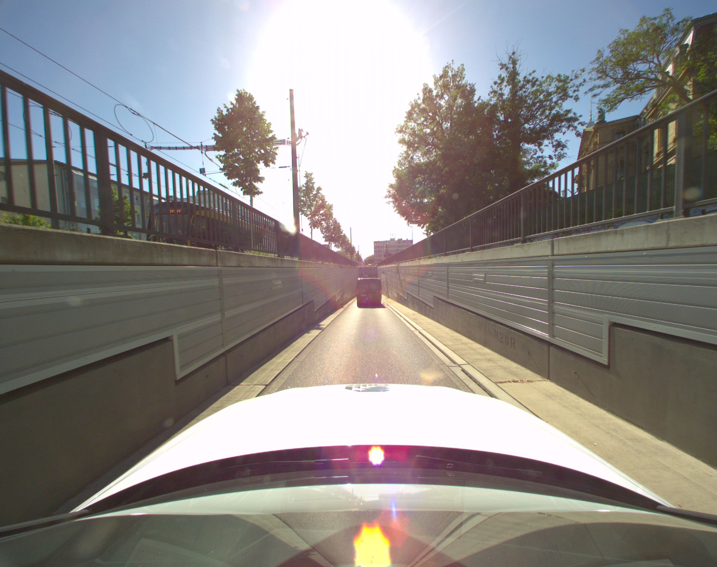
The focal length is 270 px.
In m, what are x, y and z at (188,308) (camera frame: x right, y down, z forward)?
(-2.13, 0.32, 3.27)

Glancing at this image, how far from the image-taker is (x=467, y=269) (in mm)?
7113

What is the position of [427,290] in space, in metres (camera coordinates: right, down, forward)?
(2.84, 0.37, 11.86)

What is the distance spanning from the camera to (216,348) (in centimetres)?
384

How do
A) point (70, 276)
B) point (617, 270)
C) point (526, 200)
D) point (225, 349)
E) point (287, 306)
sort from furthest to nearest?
1. point (287, 306)
2. point (526, 200)
3. point (225, 349)
4. point (617, 270)
5. point (70, 276)

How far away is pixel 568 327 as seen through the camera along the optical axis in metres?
3.59

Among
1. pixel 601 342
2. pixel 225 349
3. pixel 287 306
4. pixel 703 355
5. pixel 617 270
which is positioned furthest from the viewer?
pixel 287 306

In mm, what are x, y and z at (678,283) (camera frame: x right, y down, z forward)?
(2723, 18, 2321)

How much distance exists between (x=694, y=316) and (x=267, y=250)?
6.84 metres

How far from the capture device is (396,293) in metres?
25.4

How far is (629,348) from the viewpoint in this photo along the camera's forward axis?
276 centimetres

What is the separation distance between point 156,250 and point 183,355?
1.20 m

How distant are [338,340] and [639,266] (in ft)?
20.3

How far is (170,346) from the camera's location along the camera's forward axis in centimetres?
292

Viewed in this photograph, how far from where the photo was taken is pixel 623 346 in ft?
9.30

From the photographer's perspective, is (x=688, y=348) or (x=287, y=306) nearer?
(x=688, y=348)

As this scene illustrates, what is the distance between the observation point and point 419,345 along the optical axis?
22.1ft

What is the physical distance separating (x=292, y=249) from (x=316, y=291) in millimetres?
2911

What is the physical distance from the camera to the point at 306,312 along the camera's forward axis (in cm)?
945

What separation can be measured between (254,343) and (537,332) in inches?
194

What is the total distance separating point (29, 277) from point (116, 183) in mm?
1178

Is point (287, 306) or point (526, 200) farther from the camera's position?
point (287, 306)
